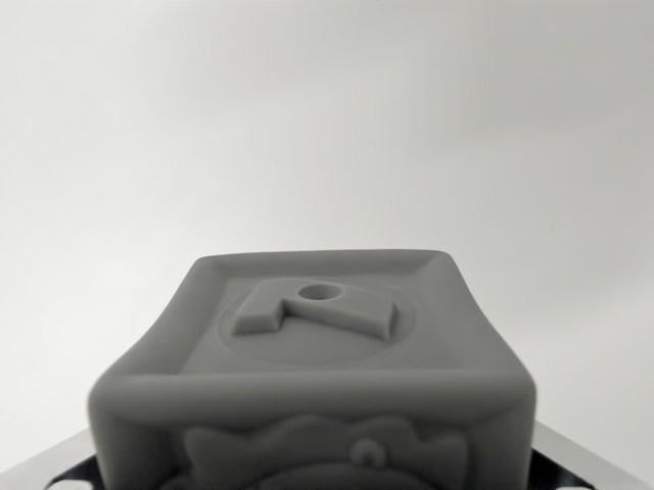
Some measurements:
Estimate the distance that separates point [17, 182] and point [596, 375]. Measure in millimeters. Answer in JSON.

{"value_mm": 291}

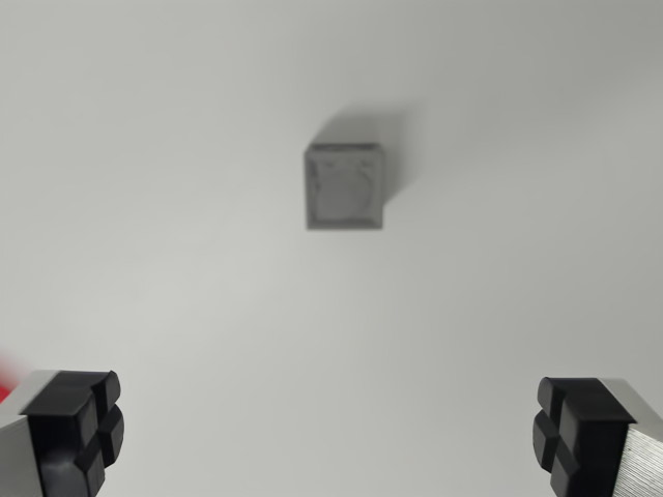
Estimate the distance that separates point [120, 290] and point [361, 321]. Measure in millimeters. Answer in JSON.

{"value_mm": 199}

